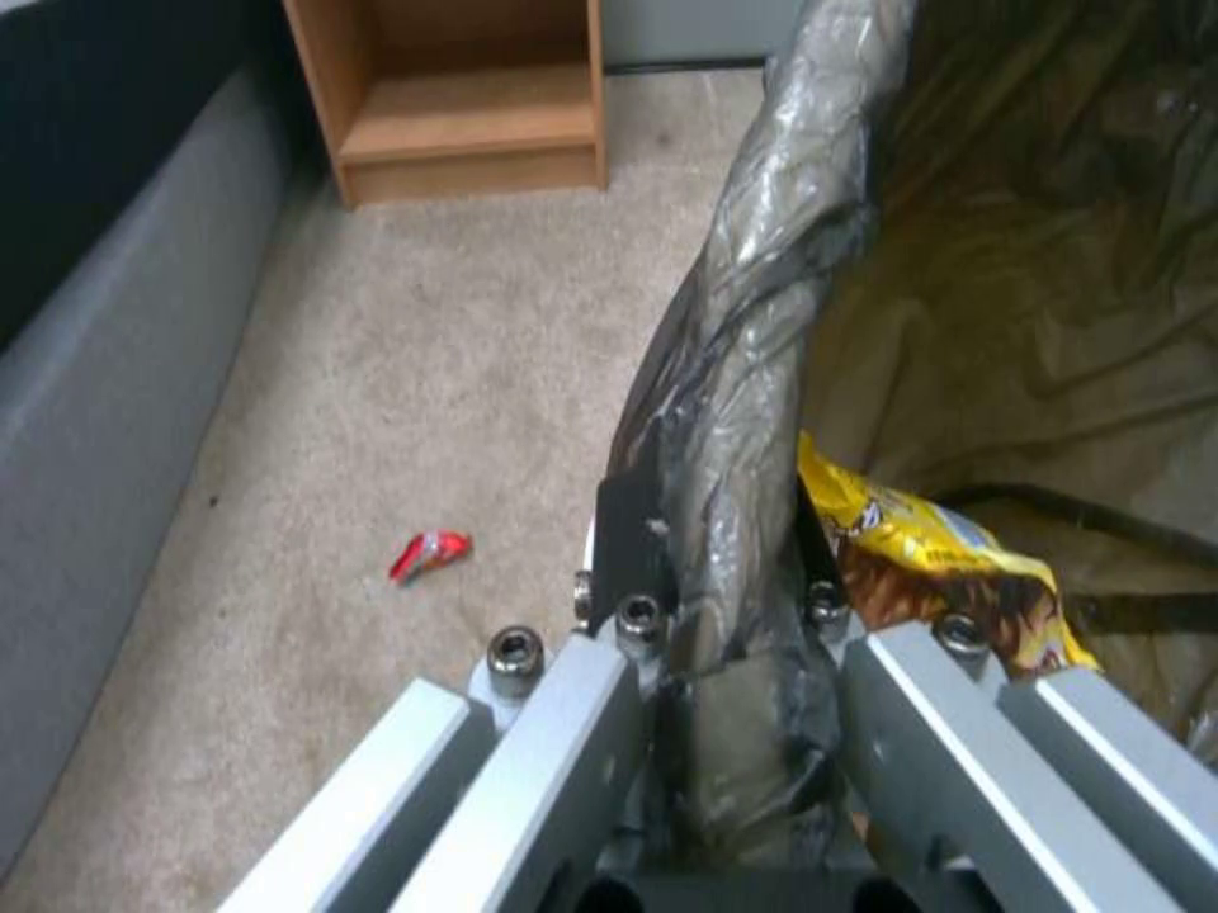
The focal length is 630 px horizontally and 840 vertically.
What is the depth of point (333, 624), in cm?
55.8
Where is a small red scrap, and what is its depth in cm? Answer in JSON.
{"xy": [433, 549], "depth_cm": 58.6}
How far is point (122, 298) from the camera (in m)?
0.55
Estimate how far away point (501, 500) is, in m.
0.63
